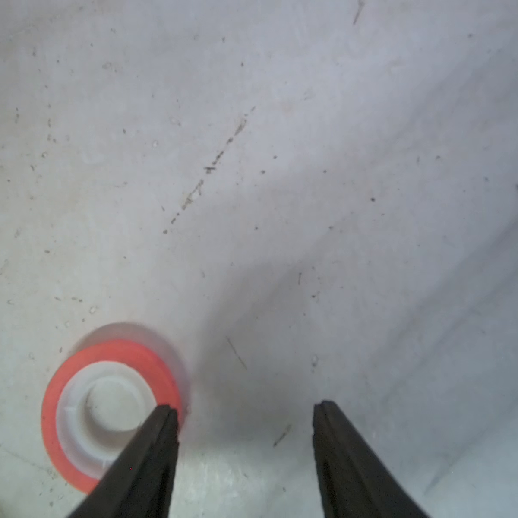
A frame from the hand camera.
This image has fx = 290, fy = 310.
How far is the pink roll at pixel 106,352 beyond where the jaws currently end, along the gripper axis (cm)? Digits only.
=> 1.9
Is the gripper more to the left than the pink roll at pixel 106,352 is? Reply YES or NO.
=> NO
